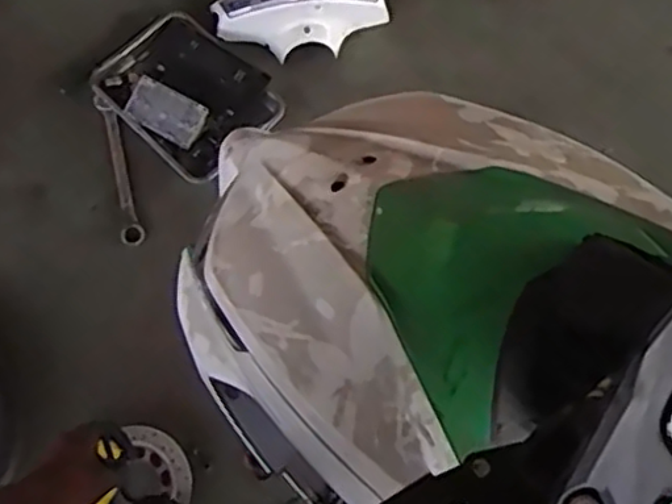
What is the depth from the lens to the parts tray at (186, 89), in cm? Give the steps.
Opposite edges: (153, 21), (269, 130)
Actual size parallel to the image plane ~ 36.0 cm
Size in the image = sqrt((269 - 153)**2 + (130 - 21)**2) = 159 px
Focal length ~ 780 px
Distance from the camera = focal length * actual size / size in the image = 780 * 36.0 / 159 = 176.6 cm
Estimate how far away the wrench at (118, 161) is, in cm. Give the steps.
Opposite edges: (95, 94), (133, 246)
Actual size parallel to the image plane ~ 35.1 cm
Size in the image = sqrt((133 - 95)**2 + (246 - 94)**2) = 157 px
Distance from the camera = focal length * actual size / size in the image = 780 * 35.1 / 157 = 174.4 cm
